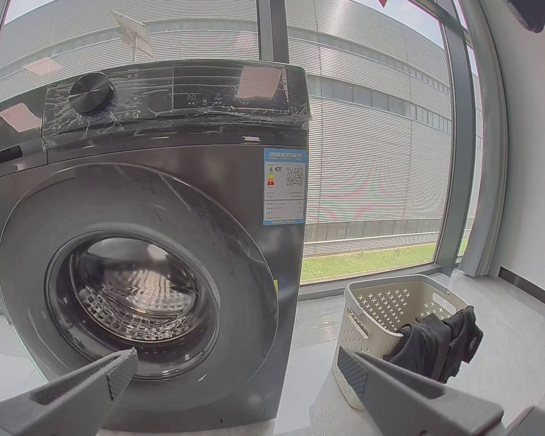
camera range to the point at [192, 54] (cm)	76
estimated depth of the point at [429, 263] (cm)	157
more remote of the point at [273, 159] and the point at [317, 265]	point at [317, 265]
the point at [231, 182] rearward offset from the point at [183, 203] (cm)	5
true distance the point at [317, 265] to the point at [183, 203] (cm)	107
